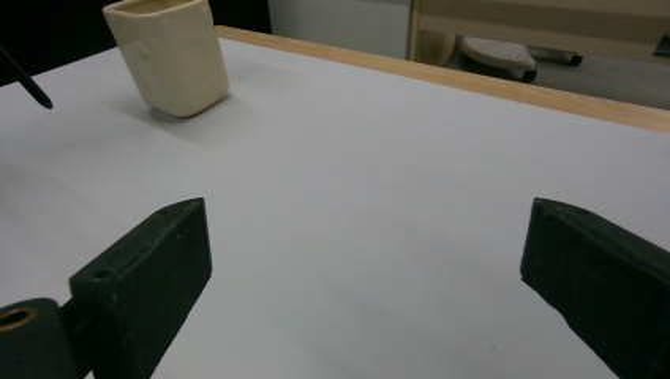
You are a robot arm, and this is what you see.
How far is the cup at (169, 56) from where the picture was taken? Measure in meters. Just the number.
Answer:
0.326
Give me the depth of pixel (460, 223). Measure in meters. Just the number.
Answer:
0.242
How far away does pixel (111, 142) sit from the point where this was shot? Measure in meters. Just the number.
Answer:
0.347
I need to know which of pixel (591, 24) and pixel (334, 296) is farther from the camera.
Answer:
pixel (591, 24)
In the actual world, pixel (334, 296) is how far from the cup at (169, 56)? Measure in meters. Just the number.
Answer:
0.275
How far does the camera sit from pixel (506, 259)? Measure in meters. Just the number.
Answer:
0.217
